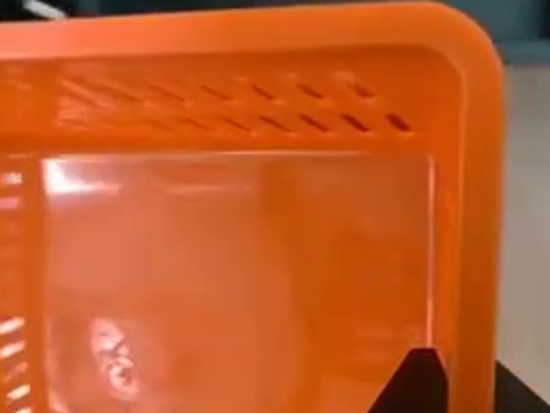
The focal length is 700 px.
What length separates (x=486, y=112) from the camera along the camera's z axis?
67 mm

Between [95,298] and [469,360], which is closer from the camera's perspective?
[469,360]

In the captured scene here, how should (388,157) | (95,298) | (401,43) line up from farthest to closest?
(95,298)
(388,157)
(401,43)

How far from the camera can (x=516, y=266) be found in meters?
0.18

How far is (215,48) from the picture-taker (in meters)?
0.08

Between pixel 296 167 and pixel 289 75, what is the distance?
0.07 metres

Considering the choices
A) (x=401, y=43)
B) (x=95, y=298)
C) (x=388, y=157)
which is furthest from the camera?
(x=95, y=298)

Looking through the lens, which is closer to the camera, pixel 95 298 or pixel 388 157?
pixel 388 157

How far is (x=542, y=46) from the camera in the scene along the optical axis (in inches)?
5.03

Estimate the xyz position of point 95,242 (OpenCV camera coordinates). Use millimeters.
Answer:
(-43, 9, 176)

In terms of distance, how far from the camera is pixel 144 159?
0.556 ft

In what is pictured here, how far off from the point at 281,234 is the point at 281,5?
73 millimetres

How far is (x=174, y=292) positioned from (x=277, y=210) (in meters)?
0.03

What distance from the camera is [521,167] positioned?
18.4 centimetres

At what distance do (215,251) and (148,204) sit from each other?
2.0cm

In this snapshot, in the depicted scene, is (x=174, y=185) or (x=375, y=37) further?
(x=174, y=185)

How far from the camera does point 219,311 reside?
0.17 meters

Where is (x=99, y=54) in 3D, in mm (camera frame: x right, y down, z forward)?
(-20, -17, 83)

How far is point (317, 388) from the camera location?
0.16 m

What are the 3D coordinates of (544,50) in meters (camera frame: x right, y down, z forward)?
(0.051, -0.030, 0.127)

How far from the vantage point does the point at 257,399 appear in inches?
6.48

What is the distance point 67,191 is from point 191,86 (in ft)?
0.29

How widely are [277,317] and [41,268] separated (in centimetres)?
6.3
